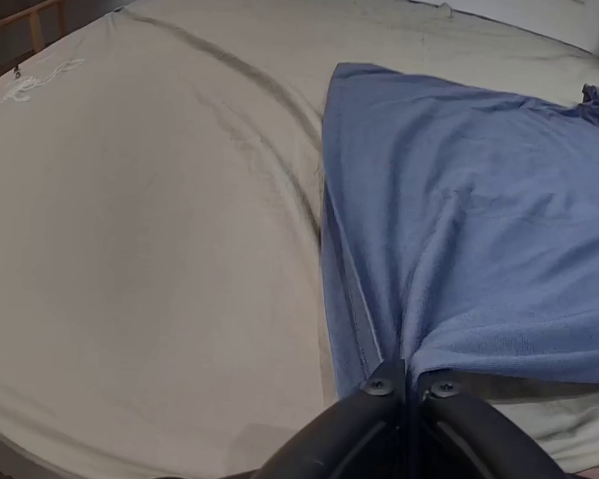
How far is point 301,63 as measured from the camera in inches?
20.07

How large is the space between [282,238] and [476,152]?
0.211 m

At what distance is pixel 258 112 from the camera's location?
15.48 inches

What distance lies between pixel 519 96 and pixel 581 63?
0.697m

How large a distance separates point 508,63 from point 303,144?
603 millimetres

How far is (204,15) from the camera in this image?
2.498ft

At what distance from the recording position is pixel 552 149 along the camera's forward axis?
0.319 m

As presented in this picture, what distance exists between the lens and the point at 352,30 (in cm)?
67.2

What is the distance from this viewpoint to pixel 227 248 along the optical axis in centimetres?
25.8

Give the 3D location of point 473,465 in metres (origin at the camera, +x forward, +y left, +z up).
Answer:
(0.059, -0.033, -0.050)

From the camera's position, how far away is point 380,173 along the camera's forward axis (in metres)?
0.276

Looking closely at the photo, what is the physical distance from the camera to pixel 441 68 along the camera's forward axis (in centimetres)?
53.7

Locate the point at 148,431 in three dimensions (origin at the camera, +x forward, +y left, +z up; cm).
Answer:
(17.1, 9.1, -10.5)

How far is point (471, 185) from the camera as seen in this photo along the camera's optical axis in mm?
263

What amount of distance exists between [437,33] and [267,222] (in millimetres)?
762

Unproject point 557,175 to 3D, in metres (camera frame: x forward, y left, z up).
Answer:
(0.273, -0.252, 0.062)

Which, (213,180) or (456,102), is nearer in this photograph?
(213,180)

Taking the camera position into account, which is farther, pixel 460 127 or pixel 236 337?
pixel 460 127

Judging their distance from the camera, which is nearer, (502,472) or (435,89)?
(502,472)

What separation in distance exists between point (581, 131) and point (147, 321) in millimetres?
570

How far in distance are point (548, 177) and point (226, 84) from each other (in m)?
0.420

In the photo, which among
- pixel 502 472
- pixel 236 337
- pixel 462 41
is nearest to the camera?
pixel 502 472

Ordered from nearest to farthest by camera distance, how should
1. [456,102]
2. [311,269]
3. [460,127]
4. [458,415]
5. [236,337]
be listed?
[458,415], [236,337], [311,269], [460,127], [456,102]
